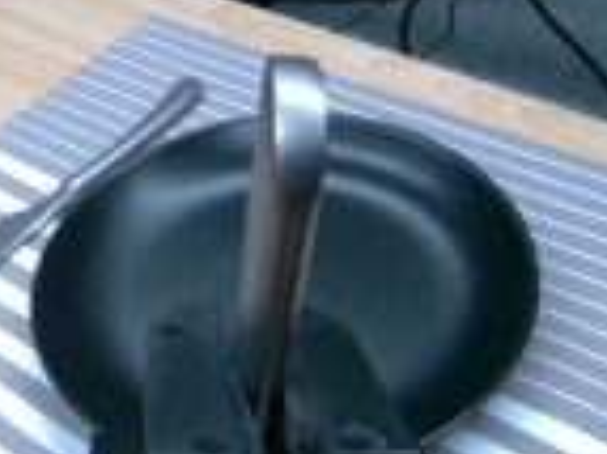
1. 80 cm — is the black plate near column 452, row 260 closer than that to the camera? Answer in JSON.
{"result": true}
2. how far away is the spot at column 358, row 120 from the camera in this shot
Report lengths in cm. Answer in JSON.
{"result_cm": 45.9}
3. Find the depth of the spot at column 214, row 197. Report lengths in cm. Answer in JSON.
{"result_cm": 45.4}
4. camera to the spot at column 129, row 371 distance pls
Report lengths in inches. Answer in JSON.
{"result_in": 14.9}
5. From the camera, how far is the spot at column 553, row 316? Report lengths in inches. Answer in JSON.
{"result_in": 15.9}
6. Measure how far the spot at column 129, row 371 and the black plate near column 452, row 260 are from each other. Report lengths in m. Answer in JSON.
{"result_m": 0.147}
